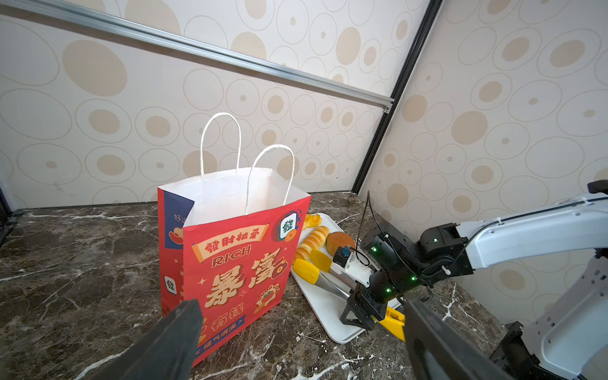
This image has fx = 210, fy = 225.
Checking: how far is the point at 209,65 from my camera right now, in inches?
22.6 inches.
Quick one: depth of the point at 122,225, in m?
0.545 meters.
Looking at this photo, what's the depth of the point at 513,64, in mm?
635 millimeters.
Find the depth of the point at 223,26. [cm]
54.5 centimeters.
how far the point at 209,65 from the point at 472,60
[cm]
84.6 centimeters.
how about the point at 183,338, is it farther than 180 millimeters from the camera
No.
